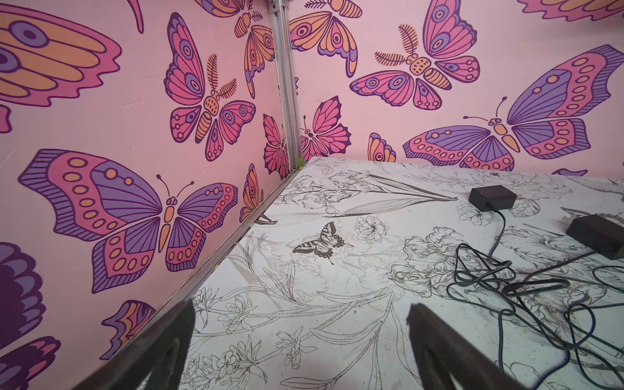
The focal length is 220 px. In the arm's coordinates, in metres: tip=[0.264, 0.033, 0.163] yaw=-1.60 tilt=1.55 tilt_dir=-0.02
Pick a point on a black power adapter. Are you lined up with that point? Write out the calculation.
Black power adapter: at (492, 198)
Going straight down, the gripper lands: below the picture
Offset right in the picture ≈ 0.306 m
Offset up in the picture ≈ 0.244 m
Picture right, in the arm's axes = (cos(yaw), sin(yaw)) = (cos(-1.60), sin(-1.60)) = (-0.029, -1.000)
Picture up, in the arm's axes = (-sin(yaw), cos(yaw)) = (1.000, -0.029)
Move = offset right * picture right + offset up * picture up = 0.306 * (-0.029, -1.000) + 0.244 * (1.000, -0.029) = (0.235, -0.313) m
Goal = tip + move = (0.264, 0.033) + (0.235, -0.313) = (0.499, -0.280) m
Length of the move = sqrt(0.235^2 + (-0.313)^2) = 0.391 m
Lined up (within 0.02 m)? 0.391 >= 0.02, so no
